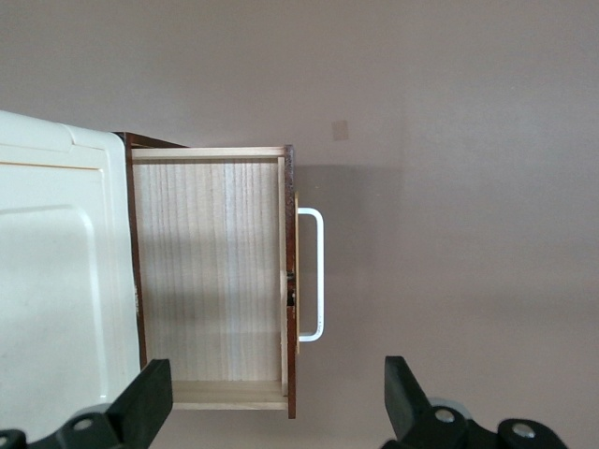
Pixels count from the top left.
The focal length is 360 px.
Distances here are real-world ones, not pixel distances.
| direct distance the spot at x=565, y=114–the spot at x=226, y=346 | 0.582 meters |
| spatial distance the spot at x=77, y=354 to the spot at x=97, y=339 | 0.026 meters |
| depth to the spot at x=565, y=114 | 0.530 meters |
